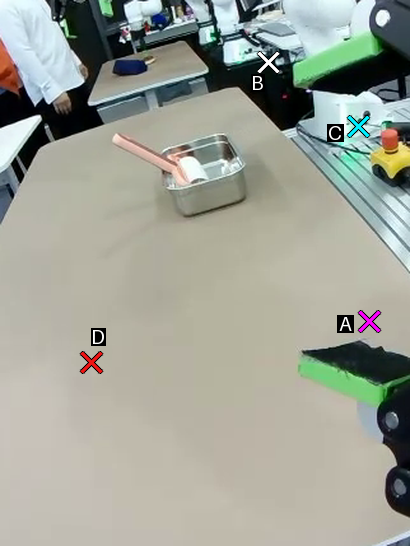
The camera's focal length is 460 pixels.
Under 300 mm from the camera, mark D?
no

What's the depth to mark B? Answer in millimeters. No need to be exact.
about 1963 mm

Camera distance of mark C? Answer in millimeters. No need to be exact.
about 1083 mm

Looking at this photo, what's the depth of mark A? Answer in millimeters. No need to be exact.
about 446 mm

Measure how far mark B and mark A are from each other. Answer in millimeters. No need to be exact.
about 1826 mm

